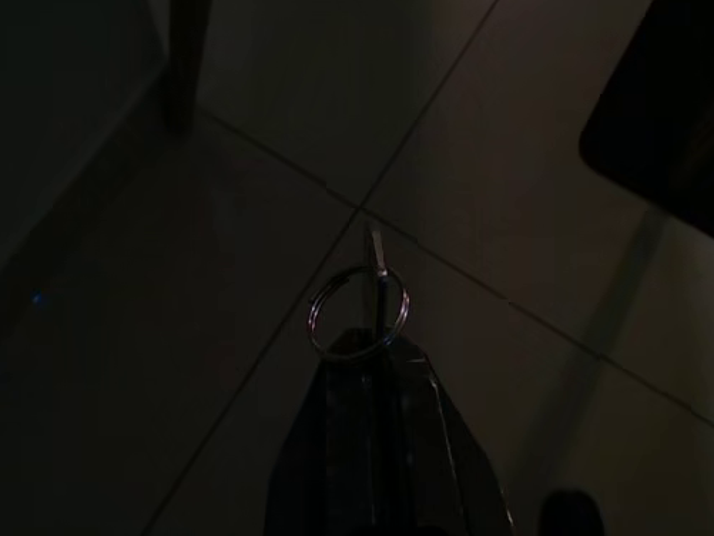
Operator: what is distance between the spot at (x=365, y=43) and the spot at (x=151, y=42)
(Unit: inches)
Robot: approx. 12.6 inches
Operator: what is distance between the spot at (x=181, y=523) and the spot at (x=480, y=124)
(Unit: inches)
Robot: approx. 24.5 inches
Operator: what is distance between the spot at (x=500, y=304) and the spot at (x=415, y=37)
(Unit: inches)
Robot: approx. 15.7 inches
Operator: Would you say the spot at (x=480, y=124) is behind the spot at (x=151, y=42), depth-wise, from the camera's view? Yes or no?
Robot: yes
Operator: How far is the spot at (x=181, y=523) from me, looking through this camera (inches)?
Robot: approx. 23.3 inches
